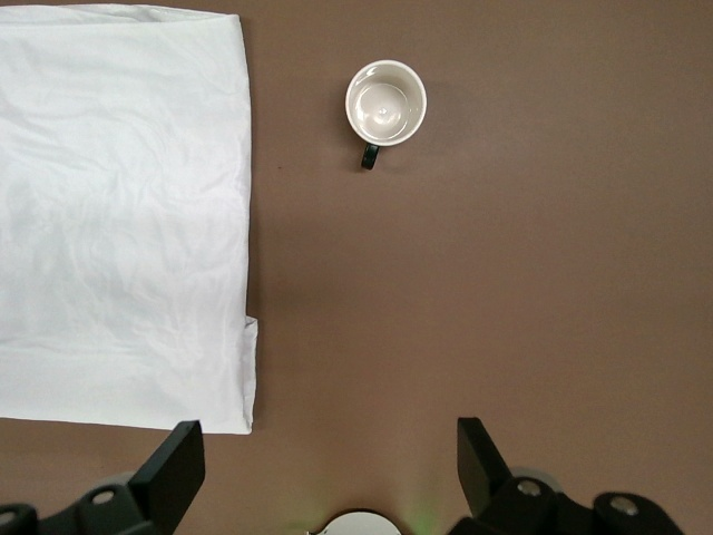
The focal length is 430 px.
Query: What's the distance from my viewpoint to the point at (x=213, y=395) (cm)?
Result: 65.3 centimeters
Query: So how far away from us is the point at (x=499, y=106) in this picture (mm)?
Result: 574 millimeters
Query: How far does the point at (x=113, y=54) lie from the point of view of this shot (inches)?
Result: 22.0 inches
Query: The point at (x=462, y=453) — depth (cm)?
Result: 14.3 centimeters
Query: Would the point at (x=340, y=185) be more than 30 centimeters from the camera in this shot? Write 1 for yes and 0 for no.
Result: 1
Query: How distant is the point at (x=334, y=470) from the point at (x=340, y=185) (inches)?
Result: 18.1 inches
